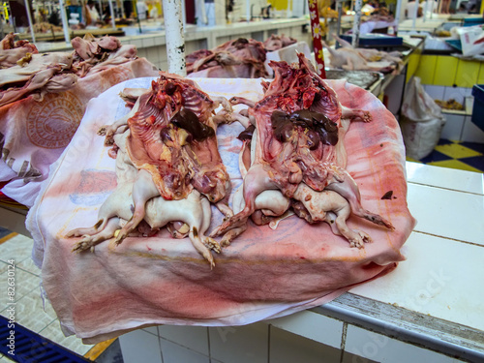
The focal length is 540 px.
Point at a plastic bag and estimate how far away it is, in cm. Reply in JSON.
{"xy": [420, 121], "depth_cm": 322.4}
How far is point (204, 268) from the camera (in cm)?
114.0
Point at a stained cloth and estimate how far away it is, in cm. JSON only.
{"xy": [239, 264], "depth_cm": 113.2}
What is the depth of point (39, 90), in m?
1.556
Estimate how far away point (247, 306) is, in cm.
116.5
